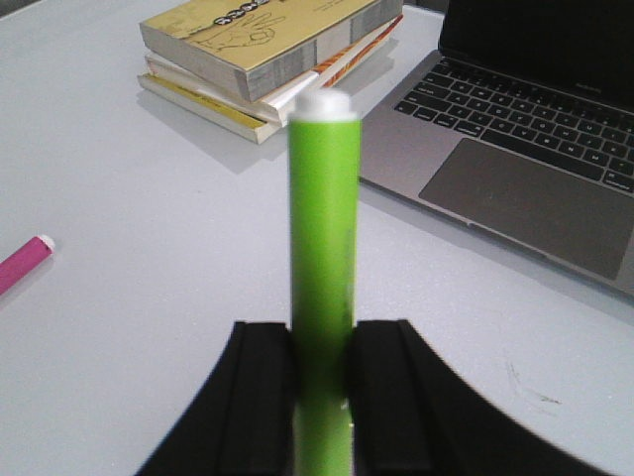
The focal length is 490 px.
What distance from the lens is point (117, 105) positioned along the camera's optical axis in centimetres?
46.7

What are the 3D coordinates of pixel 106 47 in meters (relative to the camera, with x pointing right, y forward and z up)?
(-0.229, 0.542, 0.197)

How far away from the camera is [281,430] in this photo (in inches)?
3.14

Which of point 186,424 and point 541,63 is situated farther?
point 541,63

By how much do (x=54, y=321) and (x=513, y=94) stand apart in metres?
0.41

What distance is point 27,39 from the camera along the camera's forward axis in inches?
21.92

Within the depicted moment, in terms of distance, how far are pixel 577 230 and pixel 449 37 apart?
251mm

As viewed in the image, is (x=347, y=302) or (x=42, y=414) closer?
(x=347, y=302)

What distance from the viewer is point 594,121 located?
42.1 cm

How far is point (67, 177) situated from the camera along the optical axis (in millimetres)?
400

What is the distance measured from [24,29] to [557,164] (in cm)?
58.8

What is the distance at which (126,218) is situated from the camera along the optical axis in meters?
0.37

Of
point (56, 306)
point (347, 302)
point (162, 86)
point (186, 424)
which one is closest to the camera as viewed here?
point (186, 424)

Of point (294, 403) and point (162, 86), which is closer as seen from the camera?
point (294, 403)

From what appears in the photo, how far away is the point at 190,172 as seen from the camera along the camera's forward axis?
40.2 cm

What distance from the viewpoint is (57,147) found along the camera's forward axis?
1.398ft

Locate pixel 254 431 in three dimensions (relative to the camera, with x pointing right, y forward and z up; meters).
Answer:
(-0.010, 0.078, -0.033)

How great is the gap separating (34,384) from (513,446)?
0.950 ft

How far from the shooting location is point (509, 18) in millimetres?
454

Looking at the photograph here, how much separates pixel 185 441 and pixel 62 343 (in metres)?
0.26

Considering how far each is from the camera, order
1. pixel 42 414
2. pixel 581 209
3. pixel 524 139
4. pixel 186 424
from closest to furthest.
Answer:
pixel 186 424 < pixel 42 414 < pixel 581 209 < pixel 524 139

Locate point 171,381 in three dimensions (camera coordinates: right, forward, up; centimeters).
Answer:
(-8.2, 28.2, -8.9)

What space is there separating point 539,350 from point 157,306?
236 mm
